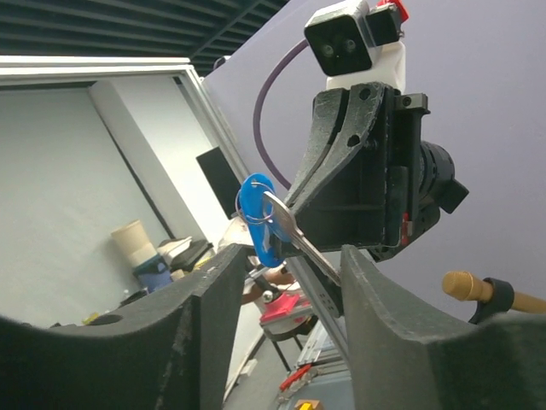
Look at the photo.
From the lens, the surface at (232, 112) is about 91.2 centimeters away.
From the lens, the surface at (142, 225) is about 327.2 centimeters away.
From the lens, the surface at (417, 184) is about 23.3 centimeters away.
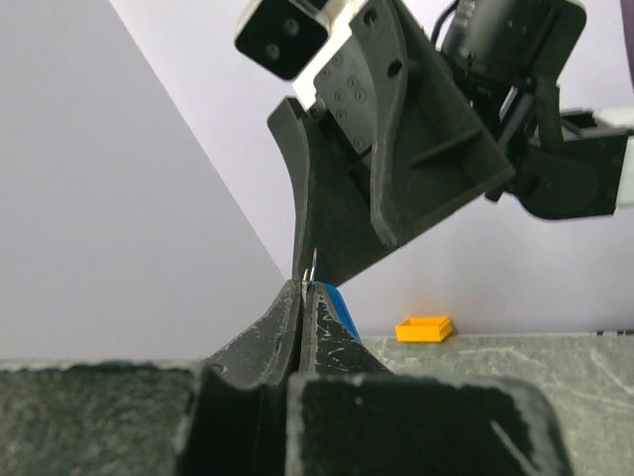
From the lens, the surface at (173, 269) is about 81.0 centimeters away.
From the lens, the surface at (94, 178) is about 71.6 centimeters away.
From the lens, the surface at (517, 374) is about 72.1 centimeters away.
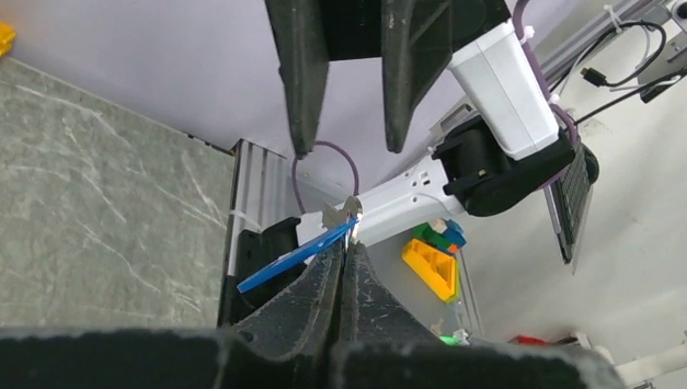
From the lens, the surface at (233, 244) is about 70.8 centimeters away.
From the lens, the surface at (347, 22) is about 20.8 centimeters away.
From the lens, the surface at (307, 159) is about 88.6 centimeters away.
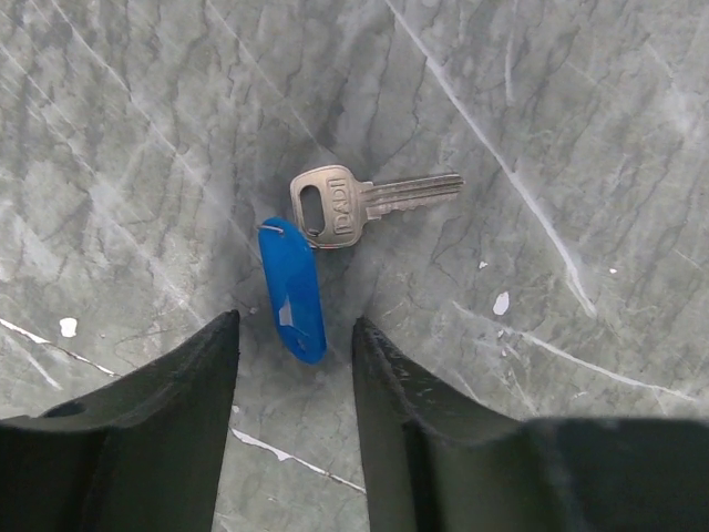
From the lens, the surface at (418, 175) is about 14.9 centimeters away.
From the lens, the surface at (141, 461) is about 6.1 centimeters away.
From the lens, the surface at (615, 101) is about 15.1 centimeters away.
